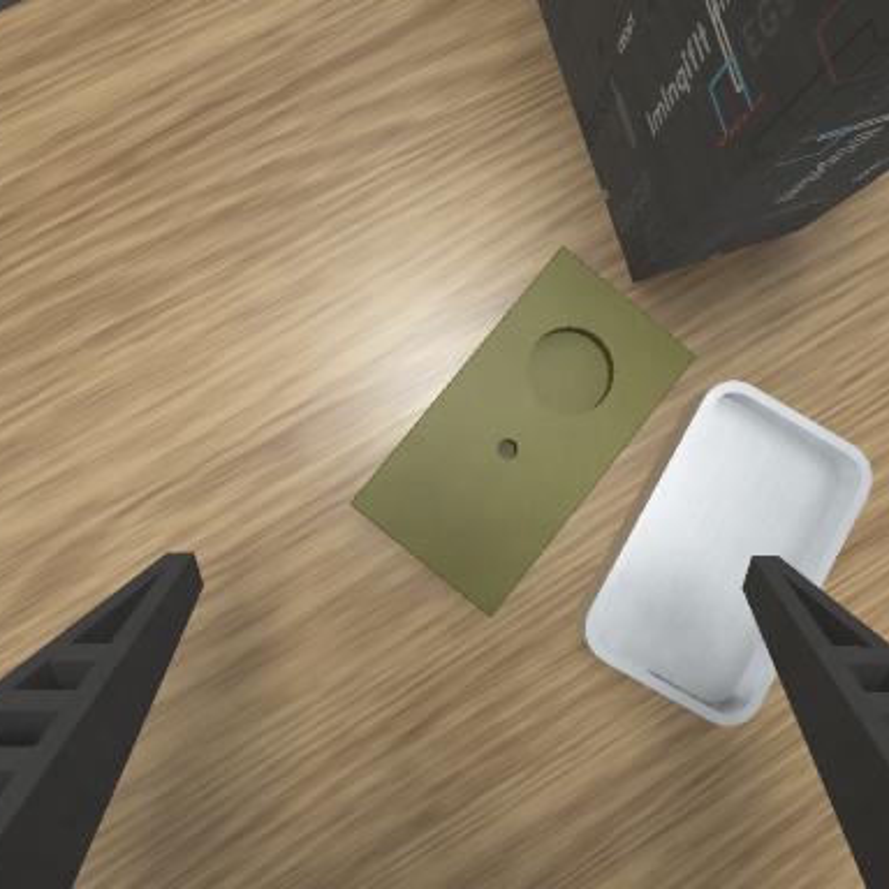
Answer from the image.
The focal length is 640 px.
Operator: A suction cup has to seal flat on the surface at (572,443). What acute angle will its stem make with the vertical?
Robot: 0 degrees
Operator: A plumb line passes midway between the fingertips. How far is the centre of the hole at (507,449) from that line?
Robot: 0.025 meters
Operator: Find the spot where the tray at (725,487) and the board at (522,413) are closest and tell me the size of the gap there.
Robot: 0.007 meters
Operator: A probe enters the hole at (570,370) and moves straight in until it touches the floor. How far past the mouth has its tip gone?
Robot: 0.005 meters
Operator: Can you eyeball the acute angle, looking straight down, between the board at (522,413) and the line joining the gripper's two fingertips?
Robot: 51 degrees
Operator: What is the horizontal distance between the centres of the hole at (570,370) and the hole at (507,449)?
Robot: 0.025 meters
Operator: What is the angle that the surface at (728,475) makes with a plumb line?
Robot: 90 degrees
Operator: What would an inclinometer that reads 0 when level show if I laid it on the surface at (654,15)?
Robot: 90 degrees
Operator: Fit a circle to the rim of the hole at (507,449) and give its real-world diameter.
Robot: 0.005 meters
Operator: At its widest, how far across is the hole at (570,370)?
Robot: 0.022 meters
